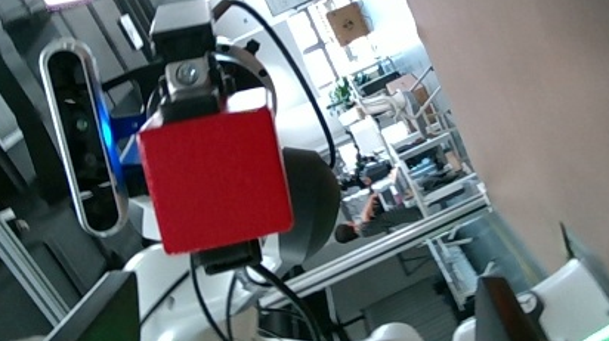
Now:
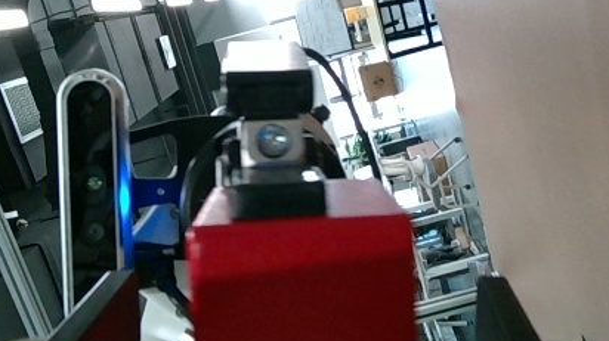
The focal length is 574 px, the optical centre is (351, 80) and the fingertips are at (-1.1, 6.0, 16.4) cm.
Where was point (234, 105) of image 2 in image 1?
[162, 55]
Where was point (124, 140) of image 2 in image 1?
[98, 91]
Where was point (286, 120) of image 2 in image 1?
[196, 58]
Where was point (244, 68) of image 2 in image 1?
[165, 28]
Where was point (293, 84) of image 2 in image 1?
[199, 34]
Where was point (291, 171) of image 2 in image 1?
[201, 91]
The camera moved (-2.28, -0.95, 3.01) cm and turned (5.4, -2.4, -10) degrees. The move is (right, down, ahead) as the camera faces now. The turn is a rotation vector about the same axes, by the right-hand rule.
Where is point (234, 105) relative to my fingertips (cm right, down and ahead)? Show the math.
Match in image 1: (162, 55)
Lens distortion: small
Corrected for the turn = (162, 55) rotated by (-5.4, 2.4, 10) degrees = (191, 79)
Disparity in x = 191 - 234 = -43 px
Pixels from centre = 191 - 351 = -160 px
Depth = (focal length × move right - pixels from centre × move ahead) / disparity = (574 × (-2.28) - (-160) × 3.01) / (-43) = (-1308.72 - (-481.6)) / (-43) = -827.12 / (-43) = 19.2 cm
Right of the camera = (x - centre x) × depth / focal length = (234 - 351) × 19.2 / 574 = -3.9 cm
Down from the camera = (y - centre y) × depth / focal length = (105 - 80) × 19.2 / 574 = 0.8 cm
Offset = (right, down, depth) - fingertips = (-3.9, 0.8, 19.2) - (-1.1, 6.0, 16.4) = (-2.8, -5.2, 2.8) cm
Between the fingers? no
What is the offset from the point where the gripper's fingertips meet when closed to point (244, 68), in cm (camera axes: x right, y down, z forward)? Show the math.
Match in image 1: (165, 28)
Lens distortion: small
Corrected for the turn = (165, 28) rotated by (-5.4, 2.4, 10) degrees = (199, 53)
Disparity in x = 199 - 244 = -45 px
Pixels from centre = 199 - 351 = -152 px
Depth = (focal length × move right - pixels from centre × move ahead) / disparity = (574 × (-2.28) - (-152) × 3.01) / (-45) = (-1308.72 - (-457.52)) / (-45) = -851.2 / (-45) = 18.9 cm
Right of the camera = (x - centre x) × depth / focal length = (244 - 351) × 18.9 / 574 = -3.5 cm
Down from the camera = (y - centre y) × depth / focal length = (68 - 80) × 18.9 / 574 = -0.4 cm
Offset = (right, down, depth) - fingertips = (-3.5, -0.4, 18.9) - (-1.1, 6.0, 16.4) = (-2.4, -6.4, 2.5) cm
Between the fingers? no
